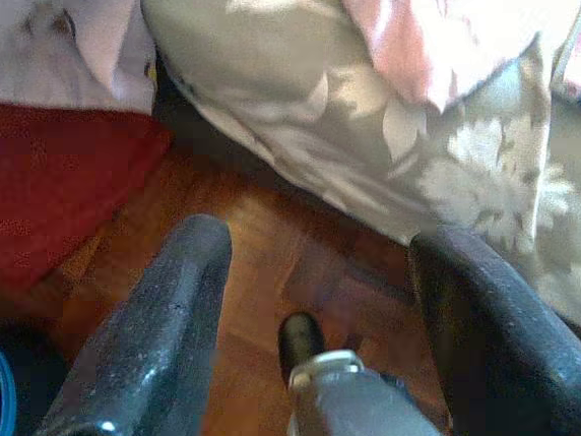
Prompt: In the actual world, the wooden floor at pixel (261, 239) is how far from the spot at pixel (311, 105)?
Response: approx. 388 millimetres

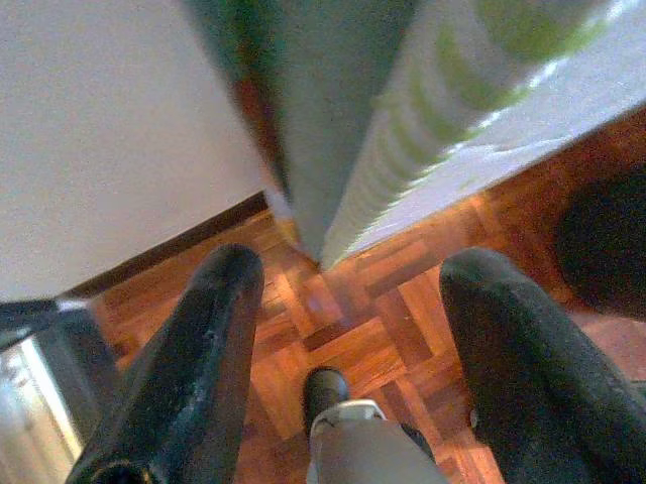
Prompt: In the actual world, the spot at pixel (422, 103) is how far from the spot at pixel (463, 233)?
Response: approx. 718 millimetres

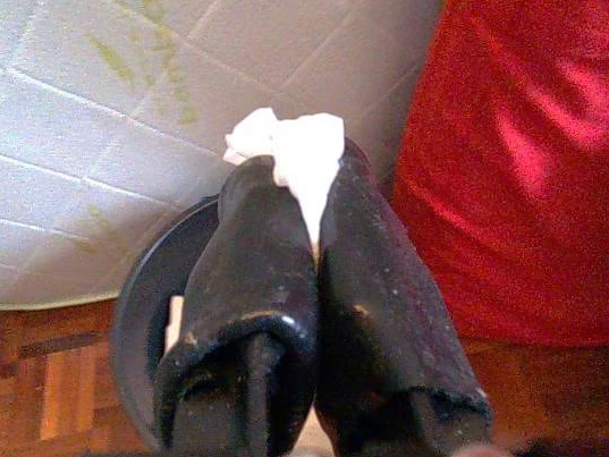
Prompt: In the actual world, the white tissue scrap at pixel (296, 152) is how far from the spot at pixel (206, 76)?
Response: approx. 355 millimetres

